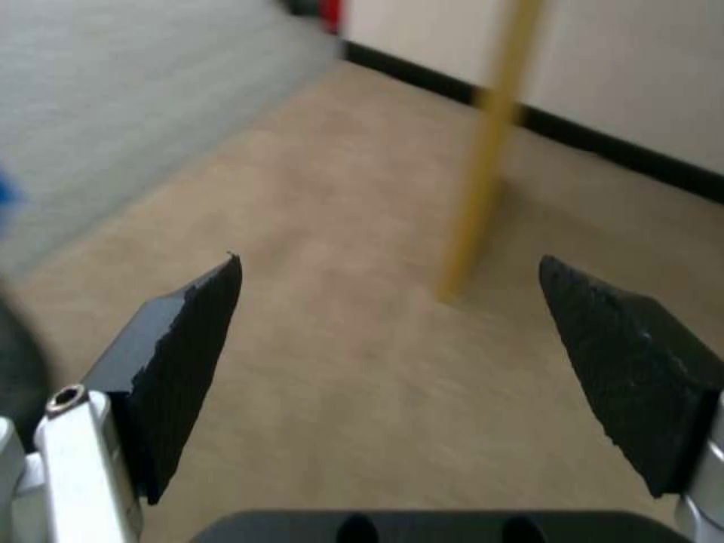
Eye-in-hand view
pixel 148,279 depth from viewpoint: 66.2 centimetres.
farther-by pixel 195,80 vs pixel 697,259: 54.8 centimetres.
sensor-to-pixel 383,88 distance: 124.7 centimetres.
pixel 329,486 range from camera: 44.2 centimetres.
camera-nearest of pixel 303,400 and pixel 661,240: Pixel 303,400.
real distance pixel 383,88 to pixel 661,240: 85.4 centimetres.
